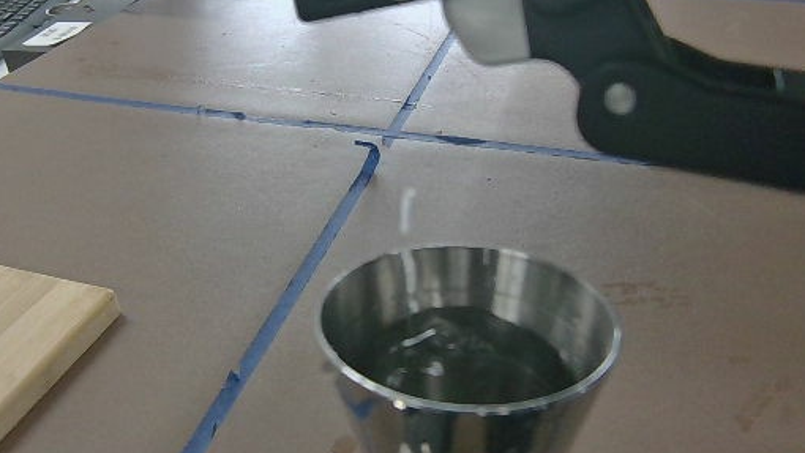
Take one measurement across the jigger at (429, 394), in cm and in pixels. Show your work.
Actual size: about 3.5 cm
Edge pixels: (341, 394), (592, 394)
Apparent size = 592 - 341 = 251 px
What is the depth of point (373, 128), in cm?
59.6
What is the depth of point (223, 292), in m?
0.429
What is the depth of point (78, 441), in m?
0.341
